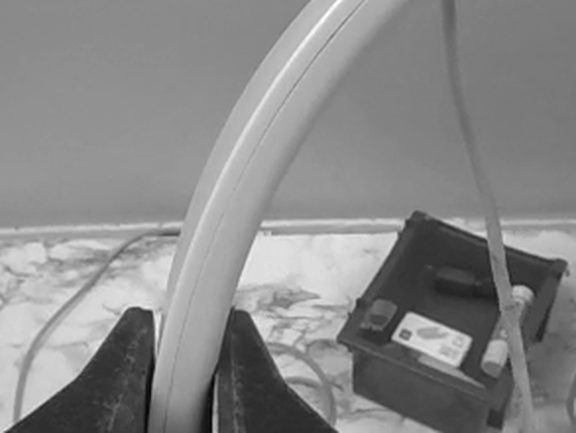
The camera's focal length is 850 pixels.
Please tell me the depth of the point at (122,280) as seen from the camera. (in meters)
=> 0.750
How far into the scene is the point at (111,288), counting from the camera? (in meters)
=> 0.746
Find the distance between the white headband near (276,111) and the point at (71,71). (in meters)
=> 0.608
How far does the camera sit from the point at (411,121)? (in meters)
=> 0.712
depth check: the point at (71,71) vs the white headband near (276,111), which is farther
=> point at (71,71)
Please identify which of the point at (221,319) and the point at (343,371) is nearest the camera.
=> point at (221,319)
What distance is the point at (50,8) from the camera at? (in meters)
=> 0.638
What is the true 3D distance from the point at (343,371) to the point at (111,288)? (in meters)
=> 0.220
